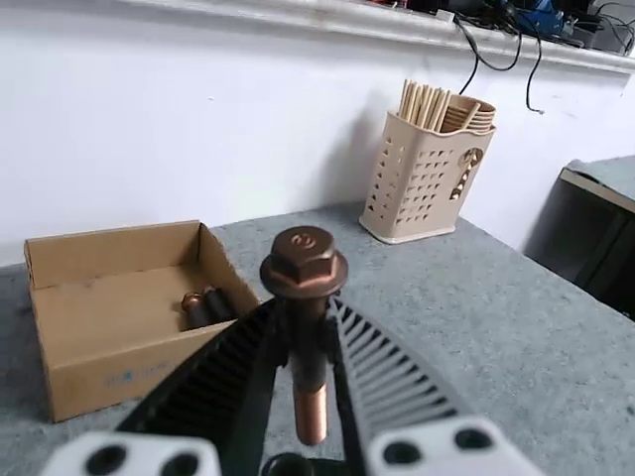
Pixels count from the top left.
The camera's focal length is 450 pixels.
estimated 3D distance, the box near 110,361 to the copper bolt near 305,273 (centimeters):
23.4
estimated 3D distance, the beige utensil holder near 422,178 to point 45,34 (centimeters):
40.6
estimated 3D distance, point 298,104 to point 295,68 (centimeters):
4.1
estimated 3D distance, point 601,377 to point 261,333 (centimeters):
46.4
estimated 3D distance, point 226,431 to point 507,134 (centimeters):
85.9
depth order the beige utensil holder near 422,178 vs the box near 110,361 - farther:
beige utensil holder
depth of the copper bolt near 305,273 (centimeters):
10.7
